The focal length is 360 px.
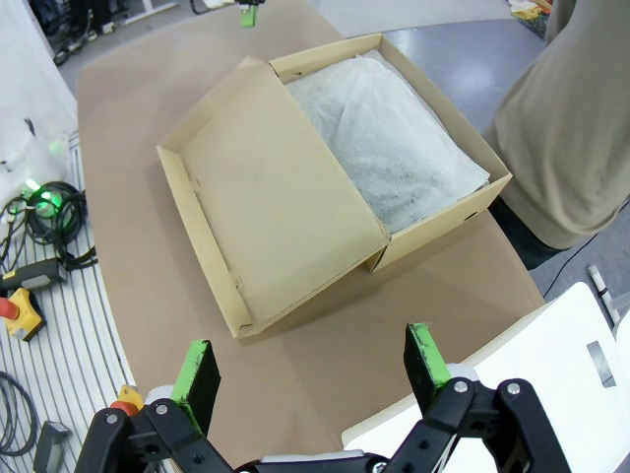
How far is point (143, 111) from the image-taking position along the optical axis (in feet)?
2.834

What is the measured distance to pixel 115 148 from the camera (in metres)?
0.830

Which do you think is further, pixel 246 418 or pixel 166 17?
pixel 166 17

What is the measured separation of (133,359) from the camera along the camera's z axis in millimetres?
598

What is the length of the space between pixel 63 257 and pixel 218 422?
0.863 m

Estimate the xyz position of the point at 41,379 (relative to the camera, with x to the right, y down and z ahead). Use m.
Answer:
(-0.893, 0.440, 0.903)

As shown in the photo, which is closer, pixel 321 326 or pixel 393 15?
pixel 321 326

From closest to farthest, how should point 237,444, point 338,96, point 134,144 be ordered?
point 237,444 < point 338,96 < point 134,144

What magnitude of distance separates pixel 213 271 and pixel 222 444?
29.0 cm

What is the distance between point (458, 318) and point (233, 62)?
83.7cm

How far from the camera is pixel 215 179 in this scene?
0.599 meters

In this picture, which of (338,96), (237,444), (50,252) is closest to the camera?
(237,444)

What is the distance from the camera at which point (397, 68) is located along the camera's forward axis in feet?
2.155

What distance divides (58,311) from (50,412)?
34.3 centimetres

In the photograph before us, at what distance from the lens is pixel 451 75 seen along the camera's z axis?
1715 mm

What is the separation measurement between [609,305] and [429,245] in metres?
1.179

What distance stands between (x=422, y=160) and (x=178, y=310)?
49.9cm

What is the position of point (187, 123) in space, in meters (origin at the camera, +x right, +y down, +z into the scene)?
(-0.234, -0.238, 0.636)

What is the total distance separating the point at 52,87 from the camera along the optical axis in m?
1.095

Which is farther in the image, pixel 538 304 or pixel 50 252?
pixel 50 252

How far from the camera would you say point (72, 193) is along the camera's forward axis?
1110mm

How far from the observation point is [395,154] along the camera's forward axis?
0.543m

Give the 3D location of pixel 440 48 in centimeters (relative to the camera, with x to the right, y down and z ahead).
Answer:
(77.2, -117.2, 180.0)
